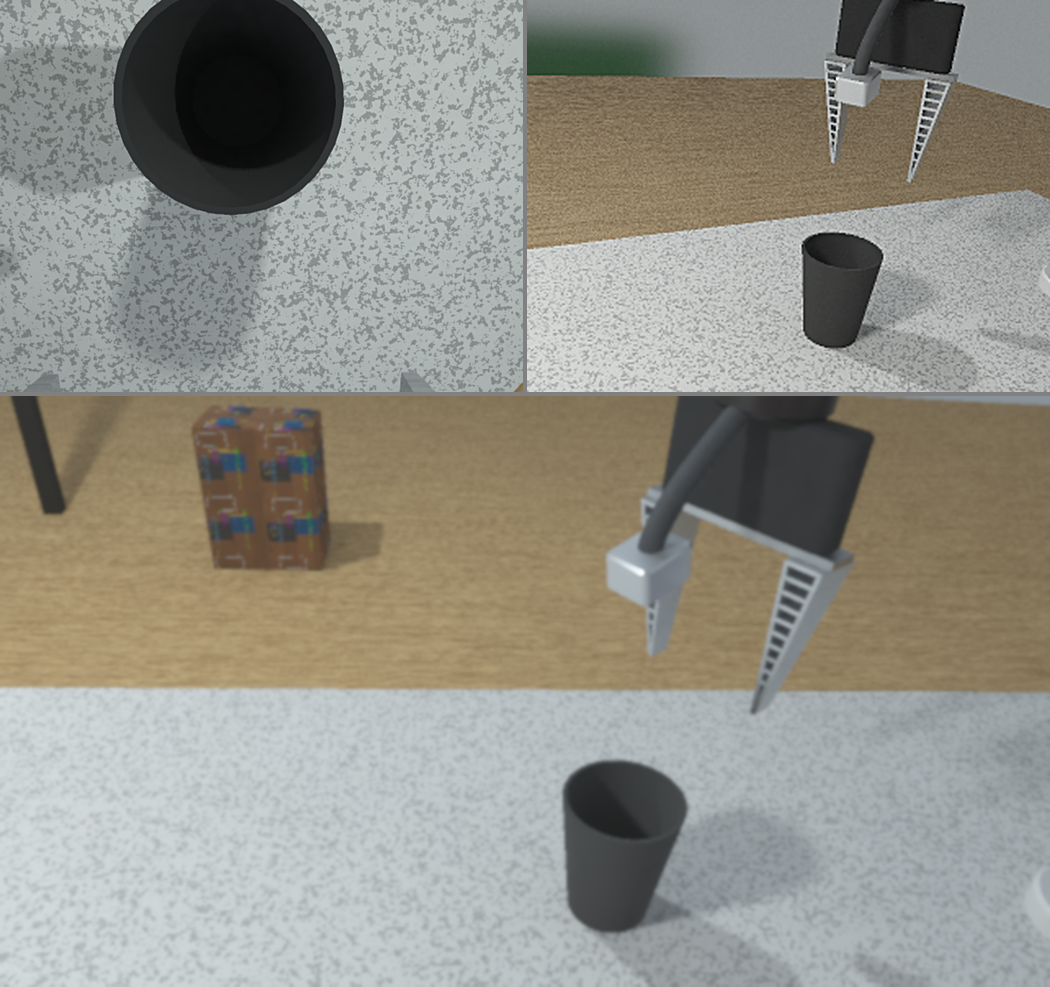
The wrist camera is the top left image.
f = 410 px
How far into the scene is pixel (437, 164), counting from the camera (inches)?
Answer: Roughly 10.1 in.
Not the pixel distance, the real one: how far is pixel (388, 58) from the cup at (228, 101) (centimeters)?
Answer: Roughly 9.7 cm.
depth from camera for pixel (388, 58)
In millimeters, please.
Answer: Roughly 242 mm.
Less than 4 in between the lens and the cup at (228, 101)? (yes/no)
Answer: No.
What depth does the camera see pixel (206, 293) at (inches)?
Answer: Roughly 10.8 in.
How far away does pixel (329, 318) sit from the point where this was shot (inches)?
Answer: Roughly 11.0 in.
